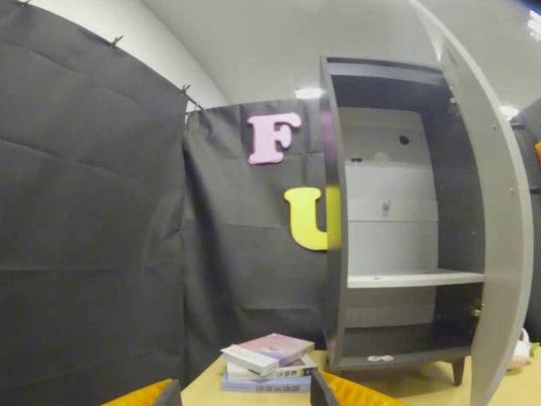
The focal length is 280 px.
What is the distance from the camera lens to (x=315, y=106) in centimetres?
148.7

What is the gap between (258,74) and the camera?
3060 mm

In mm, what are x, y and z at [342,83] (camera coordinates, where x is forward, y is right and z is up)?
(731, 225, 413)

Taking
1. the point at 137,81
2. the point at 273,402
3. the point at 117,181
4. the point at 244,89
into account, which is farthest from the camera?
the point at 244,89

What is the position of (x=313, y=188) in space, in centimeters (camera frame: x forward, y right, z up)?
(127.5, 20.2, 8.2)

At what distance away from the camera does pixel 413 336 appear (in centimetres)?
59.6

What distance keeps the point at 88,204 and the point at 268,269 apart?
79.9 cm

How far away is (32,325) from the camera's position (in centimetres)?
46.2

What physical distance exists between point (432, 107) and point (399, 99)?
0.13 m

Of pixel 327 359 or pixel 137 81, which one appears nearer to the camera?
pixel 327 359

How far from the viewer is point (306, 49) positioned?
2.51 meters

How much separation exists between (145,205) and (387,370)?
114.9 centimetres

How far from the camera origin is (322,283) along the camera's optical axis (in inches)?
44.07

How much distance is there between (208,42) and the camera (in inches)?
95.40

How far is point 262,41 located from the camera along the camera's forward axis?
244.5 centimetres

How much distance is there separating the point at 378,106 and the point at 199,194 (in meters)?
0.92

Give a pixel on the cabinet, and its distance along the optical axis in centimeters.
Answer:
(393,217), 84.4 centimeters

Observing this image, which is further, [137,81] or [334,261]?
[137,81]
